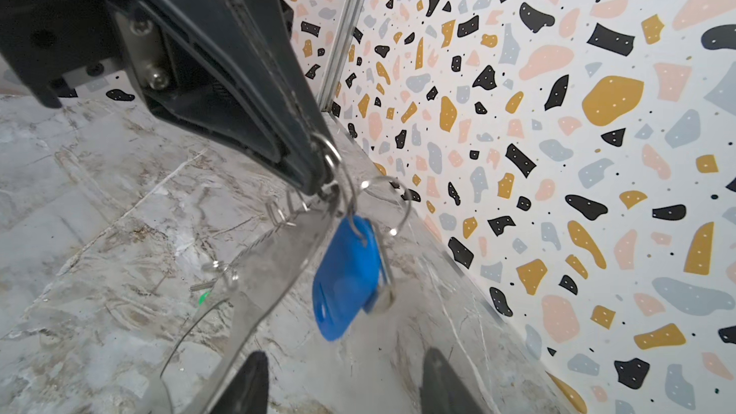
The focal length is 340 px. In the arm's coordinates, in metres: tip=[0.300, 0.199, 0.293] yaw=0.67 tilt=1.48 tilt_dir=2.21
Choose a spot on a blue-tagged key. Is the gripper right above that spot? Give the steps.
Blue-tagged key: pixel (346, 275)
Going straight down, the gripper lands: below the image
Offset right in the image ≈ -0.005 m
Offset up in the image ≈ 0.014 m
Image right, in the arm's axes = (cos(yaw), sin(yaw)) = (cos(0.67), sin(0.67)) = (0.784, 0.621)
Image up, in the arm's axes = (-sin(yaw), cos(yaw)) = (-0.621, 0.784)
Move = offset right × image right + offset up × image up = -0.005 × (0.784, 0.621) + 0.014 × (-0.621, 0.784) = (-0.013, 0.008) m
Goal = tip + move = (0.300, 0.199) + (-0.013, 0.008) = (0.287, 0.207) m
Distance to move = √((-0.013)² + 0.008²) = 0.015 m
Lined up (within 0.02 m)? 0.015 < 0.02, so yes
